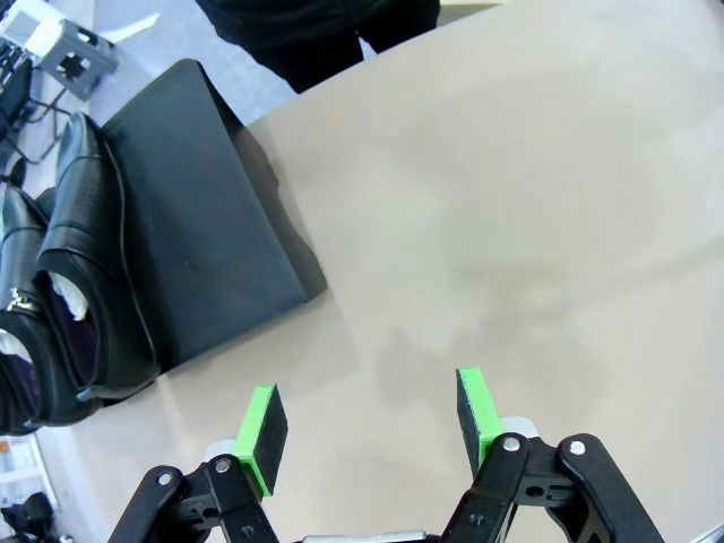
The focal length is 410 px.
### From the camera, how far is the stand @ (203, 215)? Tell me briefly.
I'd estimate 326 millimetres.

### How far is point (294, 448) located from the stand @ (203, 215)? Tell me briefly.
The distance is about 233 millimetres.

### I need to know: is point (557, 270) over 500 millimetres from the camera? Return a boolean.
False

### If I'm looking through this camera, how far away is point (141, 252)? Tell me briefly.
About 342 millimetres from the camera.

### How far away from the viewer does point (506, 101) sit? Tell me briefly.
Depth: 352 millimetres.

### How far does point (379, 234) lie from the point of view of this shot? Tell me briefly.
The camera is 372 millimetres from point (379, 234).

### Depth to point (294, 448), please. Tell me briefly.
371 millimetres from the camera.

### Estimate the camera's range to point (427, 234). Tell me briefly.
The camera is 359 millimetres from point (427, 234).

